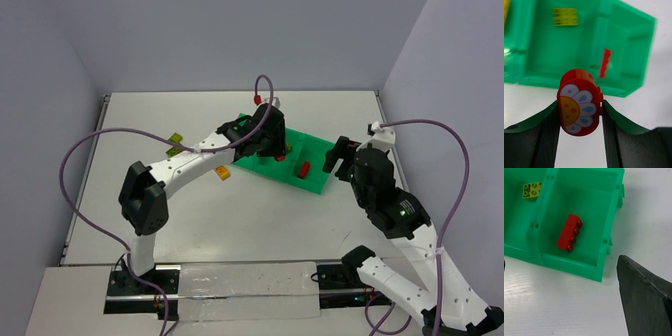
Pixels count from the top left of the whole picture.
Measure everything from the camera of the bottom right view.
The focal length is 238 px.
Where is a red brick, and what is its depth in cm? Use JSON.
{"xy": [568, 232], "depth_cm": 41.1}
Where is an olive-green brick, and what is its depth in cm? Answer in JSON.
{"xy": [531, 191], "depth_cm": 46.4}
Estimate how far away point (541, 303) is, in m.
0.420
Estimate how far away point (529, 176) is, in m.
0.463
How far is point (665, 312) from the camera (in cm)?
7.6
